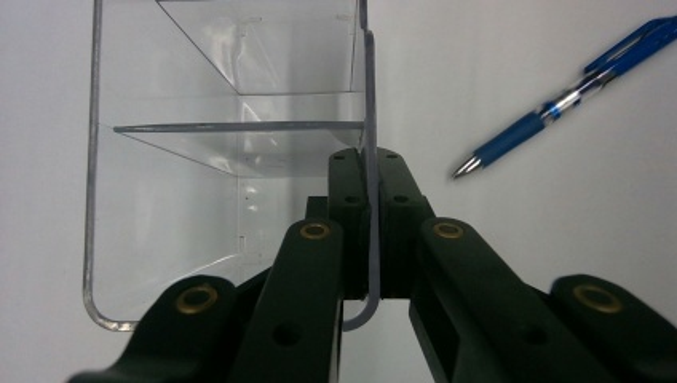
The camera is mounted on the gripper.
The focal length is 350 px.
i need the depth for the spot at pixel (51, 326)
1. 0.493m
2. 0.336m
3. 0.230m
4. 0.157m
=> 3. 0.230m
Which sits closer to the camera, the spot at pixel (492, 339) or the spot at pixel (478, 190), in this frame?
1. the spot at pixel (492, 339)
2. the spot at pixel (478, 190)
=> 1. the spot at pixel (492, 339)
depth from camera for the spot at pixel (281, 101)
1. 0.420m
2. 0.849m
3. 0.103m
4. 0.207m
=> 4. 0.207m
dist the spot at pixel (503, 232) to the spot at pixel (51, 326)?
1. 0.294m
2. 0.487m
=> 1. 0.294m
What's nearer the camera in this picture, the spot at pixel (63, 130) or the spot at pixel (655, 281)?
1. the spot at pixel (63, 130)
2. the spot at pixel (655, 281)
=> 2. the spot at pixel (655, 281)
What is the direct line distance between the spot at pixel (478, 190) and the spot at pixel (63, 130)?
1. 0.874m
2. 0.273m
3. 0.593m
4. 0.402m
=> 2. 0.273m
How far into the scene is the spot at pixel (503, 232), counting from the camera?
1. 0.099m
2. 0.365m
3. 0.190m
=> 3. 0.190m
